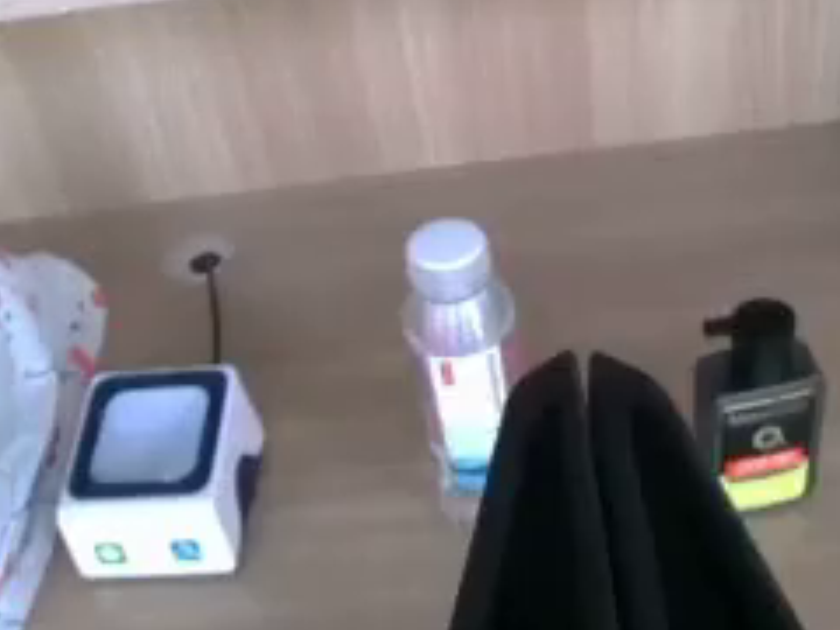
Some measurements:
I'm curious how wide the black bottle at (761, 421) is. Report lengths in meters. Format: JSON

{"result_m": 0.067}

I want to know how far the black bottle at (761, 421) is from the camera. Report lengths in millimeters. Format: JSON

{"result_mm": 599}

